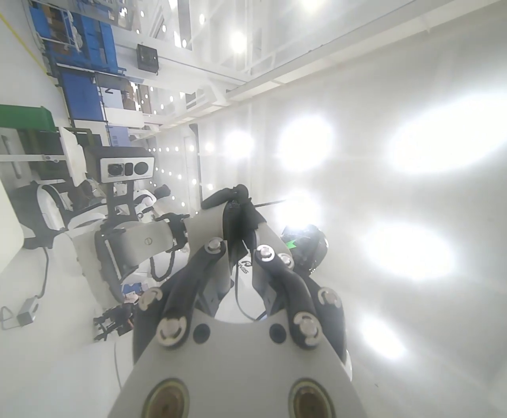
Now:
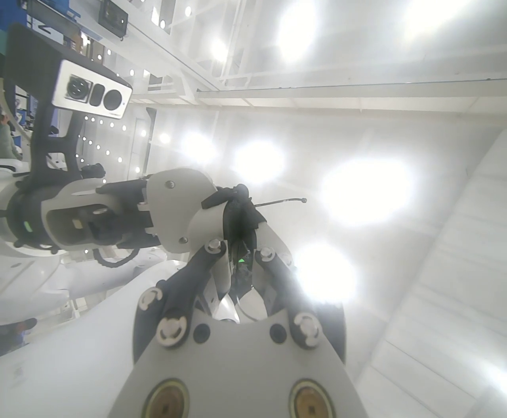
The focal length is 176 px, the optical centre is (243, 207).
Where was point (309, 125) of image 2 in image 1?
[355, 79]
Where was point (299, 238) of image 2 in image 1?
[369, 214]
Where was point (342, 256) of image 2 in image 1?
[436, 225]
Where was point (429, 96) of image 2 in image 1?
out of view
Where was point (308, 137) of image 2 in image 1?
[358, 93]
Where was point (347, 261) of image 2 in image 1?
[444, 231]
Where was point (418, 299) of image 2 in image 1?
out of view
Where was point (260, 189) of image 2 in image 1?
[311, 170]
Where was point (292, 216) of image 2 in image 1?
[355, 190]
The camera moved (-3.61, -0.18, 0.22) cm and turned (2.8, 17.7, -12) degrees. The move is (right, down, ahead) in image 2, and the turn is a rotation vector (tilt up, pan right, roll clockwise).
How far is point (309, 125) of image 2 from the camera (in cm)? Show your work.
In image 1: (355, 79)
Lens distortion: small
Corrected for the turn = (355, 79) rotated by (-2.8, -17.7, 12) degrees = (306, 125)
Parallax in x = 306 - 309 = -3 px, too small to triangulate
Estimated depth ≈ 238.6 cm
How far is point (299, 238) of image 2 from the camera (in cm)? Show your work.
In image 1: (369, 214)
Lens distortion: small
Corrected for the turn = (369, 214) rotated by (-2.8, -17.7, 12) degrees = (296, 238)
Parallax in x = 296 - 299 = -3 px, too small to triangulate
Estimated depth ≈ 243.5 cm
